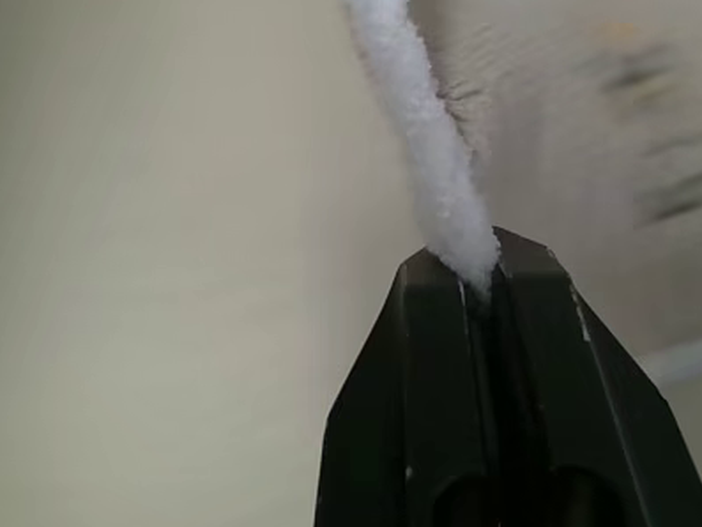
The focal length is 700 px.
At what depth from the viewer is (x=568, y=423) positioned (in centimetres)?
6.1

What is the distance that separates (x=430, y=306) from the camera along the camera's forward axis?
73 millimetres

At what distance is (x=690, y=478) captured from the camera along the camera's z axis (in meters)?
0.06

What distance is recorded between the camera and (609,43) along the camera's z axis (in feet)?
0.59

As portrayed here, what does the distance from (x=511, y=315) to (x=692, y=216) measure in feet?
0.44

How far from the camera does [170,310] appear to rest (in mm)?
158

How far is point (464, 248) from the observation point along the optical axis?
8.0cm

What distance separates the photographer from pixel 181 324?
0.16 meters

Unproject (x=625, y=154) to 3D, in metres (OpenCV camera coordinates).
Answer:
(0.072, -0.029, 0.178)

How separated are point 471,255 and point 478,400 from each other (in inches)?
0.79

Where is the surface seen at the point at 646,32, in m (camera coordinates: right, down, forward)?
(0.082, -0.064, 0.184)

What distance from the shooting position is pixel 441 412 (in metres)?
0.06

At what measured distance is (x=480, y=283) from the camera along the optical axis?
0.08 m

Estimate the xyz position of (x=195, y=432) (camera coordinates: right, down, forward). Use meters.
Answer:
(-0.033, 0.036, 0.153)

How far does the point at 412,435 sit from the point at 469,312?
0.02 m

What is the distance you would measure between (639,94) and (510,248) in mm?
124

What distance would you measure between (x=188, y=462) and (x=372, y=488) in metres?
0.10
